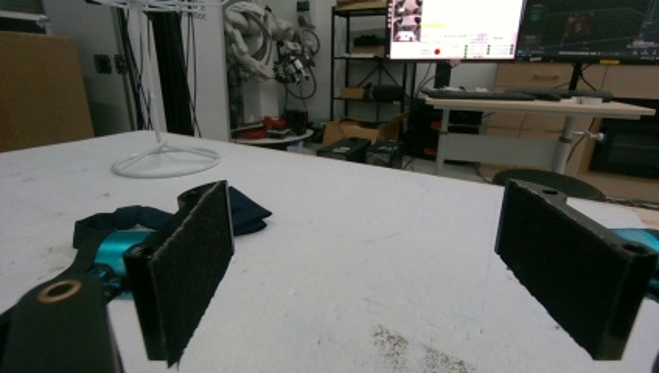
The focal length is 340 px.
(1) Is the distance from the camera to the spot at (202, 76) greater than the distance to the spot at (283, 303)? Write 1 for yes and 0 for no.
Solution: 1
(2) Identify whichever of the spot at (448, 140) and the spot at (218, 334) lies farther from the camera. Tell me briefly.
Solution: Farther: the spot at (448, 140)
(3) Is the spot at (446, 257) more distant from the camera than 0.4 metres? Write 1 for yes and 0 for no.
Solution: 0
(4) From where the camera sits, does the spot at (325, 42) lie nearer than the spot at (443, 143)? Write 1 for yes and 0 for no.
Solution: 0
